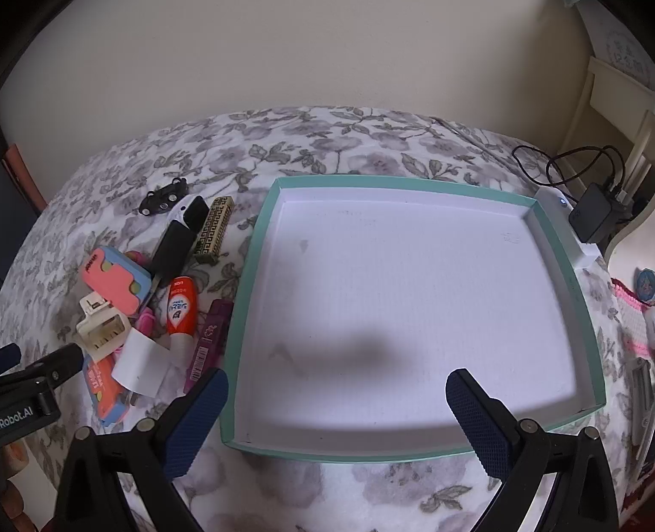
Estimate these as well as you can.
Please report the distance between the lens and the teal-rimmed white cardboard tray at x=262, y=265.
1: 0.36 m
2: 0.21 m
2: 0.21 m
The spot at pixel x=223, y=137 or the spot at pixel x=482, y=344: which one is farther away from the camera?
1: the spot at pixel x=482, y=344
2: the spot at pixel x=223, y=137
2: the spot at pixel x=223, y=137
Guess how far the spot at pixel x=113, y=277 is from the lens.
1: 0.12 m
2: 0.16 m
2: 0.16 m
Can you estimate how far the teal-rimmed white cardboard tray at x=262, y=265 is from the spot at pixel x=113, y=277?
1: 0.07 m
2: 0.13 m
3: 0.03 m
2: 0.13 m
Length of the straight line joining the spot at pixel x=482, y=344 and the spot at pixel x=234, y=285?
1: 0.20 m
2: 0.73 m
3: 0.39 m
1: 0.20 m
